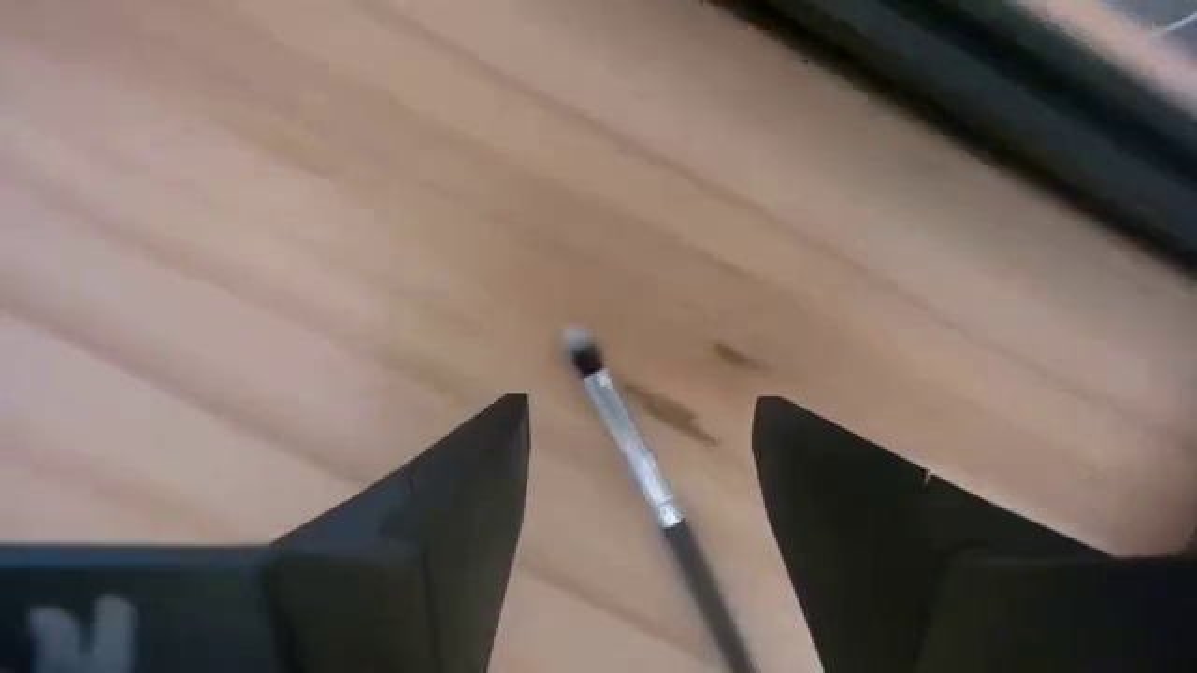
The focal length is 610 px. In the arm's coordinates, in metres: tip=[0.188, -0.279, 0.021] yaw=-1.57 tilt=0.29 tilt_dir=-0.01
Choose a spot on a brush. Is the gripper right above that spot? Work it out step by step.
Brush: pixel (633, 449)
Going straight down, the gripper lands at: (638, 409)
Offset right in the image ≈ -0.001 m
Offset up in the image ≈ -0.010 m
Image right, in the arm's axes = (cos(yaw), sin(yaw)) = (cos(-1.57), sin(-1.57)) = (0.001, -1.000)
Image up, in the arm's axes = (-sin(yaw), cos(yaw)) = (1.000, 0.001)
Move = offset right * image right + offset up * image up = -0.001 * (0.001, -1.000) + (-0.010) * (1.000, 0.001) = (-0.010, 0.001) m
New position = tip + move = (0.188, -0.279) + (-0.010, 0.001) = (0.178, -0.278) m
Distance to move = sqrt((-0.010)^2 + 0.001^2) = 0.010 m
Lined up (within 0.02 m)? 0.010 < 0.02, so yes
